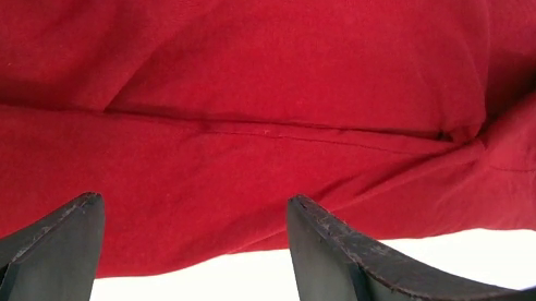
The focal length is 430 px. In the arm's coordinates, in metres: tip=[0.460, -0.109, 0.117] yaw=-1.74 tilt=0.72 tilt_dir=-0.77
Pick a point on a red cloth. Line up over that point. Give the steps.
Red cloth: at (189, 58)
Going straight down, the gripper lands at: (124, 134)
Gap right in the image ≈ 0.040 m
Gap up in the image ≈ 0.038 m
Image right, in the arm's axes = (cos(yaw), sin(yaw)) = (cos(-1.74), sin(-1.74)) = (-0.168, -0.986)
Image up, in the arm's axes = (-sin(yaw), cos(yaw)) = (0.986, -0.168)
Move = gap right × image right + gap up × image up = 0.040 × (-0.168, -0.986) + 0.038 × (0.986, -0.168) = (0.031, -0.046) m
New position = tip + move = (0.460, -0.109) + (0.031, -0.046) = (0.491, -0.155) m
Length of the move = √(0.031² + (-0.046)²) = 0.055 m
Lined up already (within 0.02 m)? 0.055 ≥ 0.02, so no
